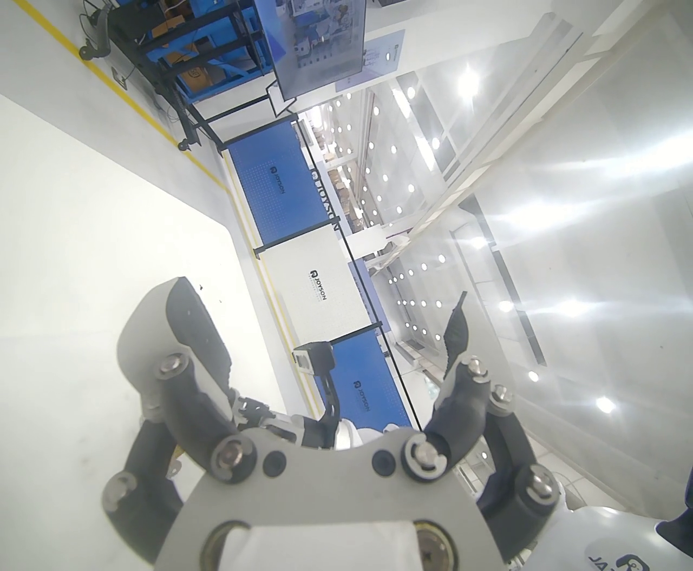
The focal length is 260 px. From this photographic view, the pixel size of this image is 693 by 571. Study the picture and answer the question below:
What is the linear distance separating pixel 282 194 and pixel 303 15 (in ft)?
6.159

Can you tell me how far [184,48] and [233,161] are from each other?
140.8 centimetres

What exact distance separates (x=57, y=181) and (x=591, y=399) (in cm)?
695.6

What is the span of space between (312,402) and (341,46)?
3.804m

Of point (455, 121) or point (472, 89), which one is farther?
point (455, 121)

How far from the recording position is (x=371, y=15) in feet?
8.555

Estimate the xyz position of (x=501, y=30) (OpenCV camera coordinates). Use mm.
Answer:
(2212, -3412, 3135)

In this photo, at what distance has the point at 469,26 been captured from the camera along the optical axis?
295.5 centimetres

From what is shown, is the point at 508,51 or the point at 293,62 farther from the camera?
the point at 508,51

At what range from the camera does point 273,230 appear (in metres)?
3.414

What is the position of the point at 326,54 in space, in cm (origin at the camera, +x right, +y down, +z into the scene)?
(-8.1, -196.9, 212.5)

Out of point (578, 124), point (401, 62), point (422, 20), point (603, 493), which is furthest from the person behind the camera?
point (603, 493)

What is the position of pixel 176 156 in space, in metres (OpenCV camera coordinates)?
(-1.357, -1.089, 2.132)

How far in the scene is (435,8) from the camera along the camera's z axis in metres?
2.611

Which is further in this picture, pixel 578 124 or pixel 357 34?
pixel 578 124

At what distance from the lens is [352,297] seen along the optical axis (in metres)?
3.283

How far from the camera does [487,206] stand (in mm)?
5489

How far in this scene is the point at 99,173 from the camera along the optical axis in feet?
1.129

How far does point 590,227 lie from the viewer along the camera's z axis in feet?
12.606

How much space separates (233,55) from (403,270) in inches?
256.21

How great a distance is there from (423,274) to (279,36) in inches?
266.79

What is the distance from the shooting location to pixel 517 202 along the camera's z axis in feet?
15.948

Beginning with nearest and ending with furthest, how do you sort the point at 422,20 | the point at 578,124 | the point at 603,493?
the point at 422,20 < the point at 578,124 < the point at 603,493
